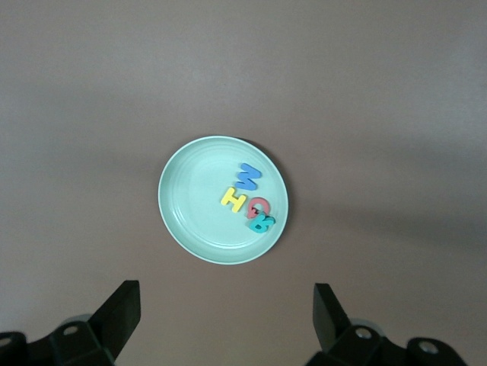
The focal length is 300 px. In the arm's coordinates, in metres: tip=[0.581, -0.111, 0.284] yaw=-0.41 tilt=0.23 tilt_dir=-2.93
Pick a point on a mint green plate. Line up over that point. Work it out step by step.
Mint green plate: pixel (198, 174)
Going straight down, the gripper lands at: (274, 186)
Gap right in the image ≈ -0.117 m
Gap up in the image ≈ 0.014 m
Image right, in the arm's axes = (cos(yaw), sin(yaw)) = (cos(-0.41), sin(-0.41)) = (0.917, -0.399)
Image up, in the arm's axes = (-sin(yaw), cos(yaw)) = (0.399, 0.917)
Move = gap right × image right + gap up × image up = -0.117 × (0.917, -0.399) + 0.014 × (0.399, 0.917) = (-0.102, 0.060) m
Goal = tip + move = (0.581, -0.111) + (-0.102, 0.060) = (0.479, -0.051) m
Distance to move = √((-0.102)² + 0.060²) = 0.118 m
Already lined up (within 0.02 m)? 0.118 ≥ 0.02, so no
